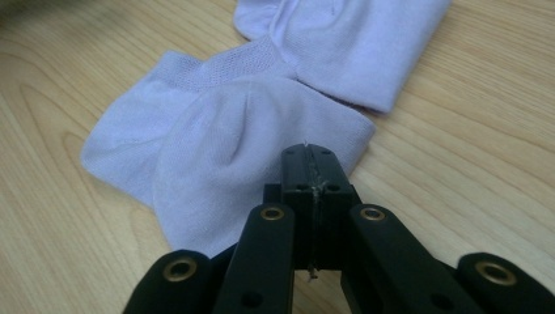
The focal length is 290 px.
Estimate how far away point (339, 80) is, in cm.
12.4
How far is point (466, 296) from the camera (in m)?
0.047
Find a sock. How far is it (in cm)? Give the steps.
Location: (261, 114)
Endpoints: (154, 207), (330, 99)
Size in pixels = √((330 − 154)² + (207 − 99)²) = 206 px
Real size ≈ 7.0 cm
Depth = focal length × real size ÷ size in pixels = 290 × 7.0 ÷ 206 = 9.9 cm
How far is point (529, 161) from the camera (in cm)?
11.1
